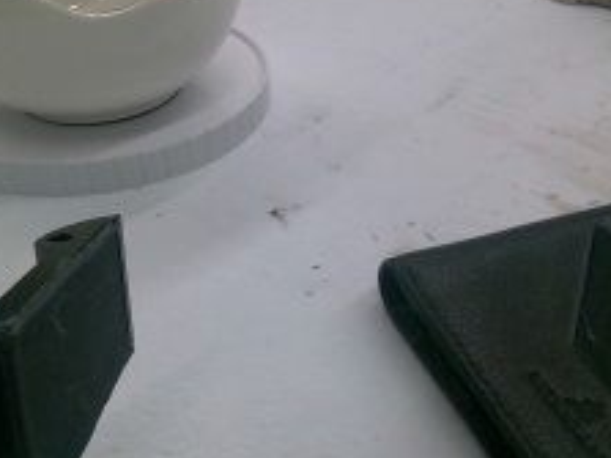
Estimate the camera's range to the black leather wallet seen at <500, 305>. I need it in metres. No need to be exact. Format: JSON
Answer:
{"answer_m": 0.17}
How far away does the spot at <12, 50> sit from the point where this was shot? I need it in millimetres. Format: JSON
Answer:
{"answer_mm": 201}
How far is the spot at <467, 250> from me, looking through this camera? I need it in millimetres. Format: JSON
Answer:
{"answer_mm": 188}
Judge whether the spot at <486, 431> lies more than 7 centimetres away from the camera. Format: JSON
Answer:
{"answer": true}
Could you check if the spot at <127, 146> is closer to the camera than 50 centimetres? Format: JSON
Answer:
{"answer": true}
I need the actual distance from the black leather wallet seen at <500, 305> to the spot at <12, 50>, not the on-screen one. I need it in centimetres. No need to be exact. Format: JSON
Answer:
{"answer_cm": 18}
